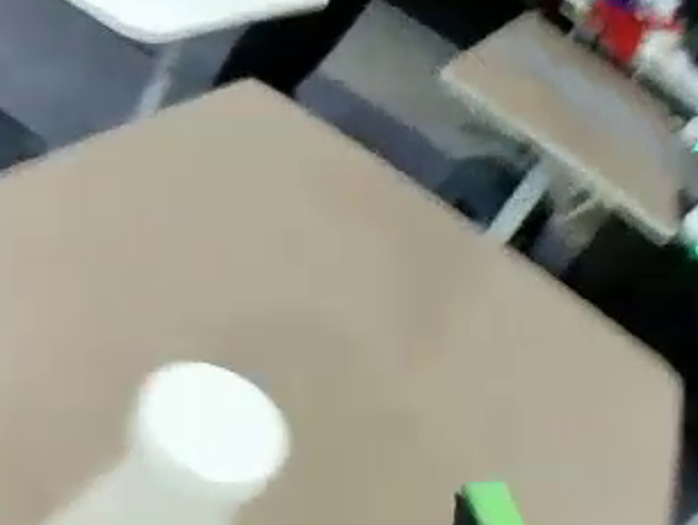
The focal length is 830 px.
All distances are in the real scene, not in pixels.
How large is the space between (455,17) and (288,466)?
166.81 inches

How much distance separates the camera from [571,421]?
2.282 feet

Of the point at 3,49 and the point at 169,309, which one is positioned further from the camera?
the point at 3,49

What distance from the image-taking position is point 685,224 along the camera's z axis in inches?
67.86

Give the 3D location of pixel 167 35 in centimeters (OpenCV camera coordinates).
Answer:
(-21.1, -27.3, 94.6)

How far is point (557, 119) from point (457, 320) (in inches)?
49.28

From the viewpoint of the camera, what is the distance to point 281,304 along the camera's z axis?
62.9 cm

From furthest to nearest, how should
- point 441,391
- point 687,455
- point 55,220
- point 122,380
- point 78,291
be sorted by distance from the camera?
1. point 687,455
2. point 441,391
3. point 55,220
4. point 78,291
5. point 122,380

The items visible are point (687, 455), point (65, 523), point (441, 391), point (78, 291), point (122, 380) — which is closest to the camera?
point (65, 523)

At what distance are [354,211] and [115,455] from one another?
0.408 m

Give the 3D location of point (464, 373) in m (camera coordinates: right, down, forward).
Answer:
(0.096, 0.090, 0.676)

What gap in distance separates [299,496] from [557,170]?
1.344 metres

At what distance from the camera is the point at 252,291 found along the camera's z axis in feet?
2.048

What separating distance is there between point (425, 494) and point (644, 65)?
3.320 meters

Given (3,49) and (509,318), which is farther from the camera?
(3,49)

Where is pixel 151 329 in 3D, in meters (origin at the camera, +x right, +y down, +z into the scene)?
(-0.131, 0.045, 0.540)

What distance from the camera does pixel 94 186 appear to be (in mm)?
630

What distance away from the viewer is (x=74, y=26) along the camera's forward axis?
9.402 feet

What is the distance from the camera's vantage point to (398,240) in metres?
0.793

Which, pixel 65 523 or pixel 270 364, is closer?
pixel 65 523

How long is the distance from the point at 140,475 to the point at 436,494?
0.326m

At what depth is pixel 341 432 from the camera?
551 millimetres

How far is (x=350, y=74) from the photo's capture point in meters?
3.638
